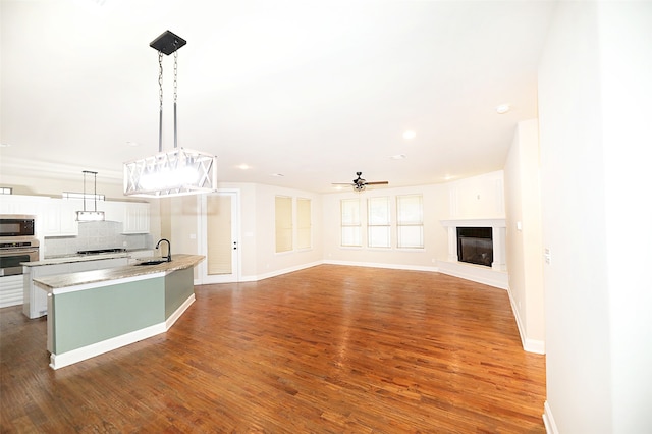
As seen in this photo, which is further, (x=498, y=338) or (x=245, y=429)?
(x=498, y=338)

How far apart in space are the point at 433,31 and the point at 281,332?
144 inches

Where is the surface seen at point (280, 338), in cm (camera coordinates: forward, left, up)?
(346, 60, -161)

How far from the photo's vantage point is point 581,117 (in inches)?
46.5

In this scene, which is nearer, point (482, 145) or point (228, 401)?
point (228, 401)

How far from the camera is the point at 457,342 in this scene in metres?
3.26

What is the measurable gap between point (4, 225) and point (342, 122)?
20.7 feet

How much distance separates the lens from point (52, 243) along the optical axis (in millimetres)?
5523

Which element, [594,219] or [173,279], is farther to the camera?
[173,279]

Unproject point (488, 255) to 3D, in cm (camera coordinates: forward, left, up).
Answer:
(653, -405, -95)

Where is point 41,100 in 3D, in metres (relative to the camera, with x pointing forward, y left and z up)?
(2.46, 2.68, 1.10)

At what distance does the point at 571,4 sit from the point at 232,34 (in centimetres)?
178

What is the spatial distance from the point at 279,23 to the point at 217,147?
107 inches

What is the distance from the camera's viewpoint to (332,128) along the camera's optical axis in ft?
10.6

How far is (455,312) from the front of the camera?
172 inches

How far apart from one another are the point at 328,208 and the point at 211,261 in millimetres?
4530

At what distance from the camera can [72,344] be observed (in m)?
2.93

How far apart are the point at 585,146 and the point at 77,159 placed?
6.40 meters

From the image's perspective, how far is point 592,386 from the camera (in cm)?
115

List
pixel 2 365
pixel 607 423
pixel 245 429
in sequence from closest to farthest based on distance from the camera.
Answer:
pixel 607 423, pixel 245 429, pixel 2 365

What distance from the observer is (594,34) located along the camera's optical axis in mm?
1028

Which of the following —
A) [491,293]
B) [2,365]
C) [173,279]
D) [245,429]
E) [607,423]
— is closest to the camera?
[607,423]

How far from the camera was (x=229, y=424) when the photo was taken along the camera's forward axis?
199cm
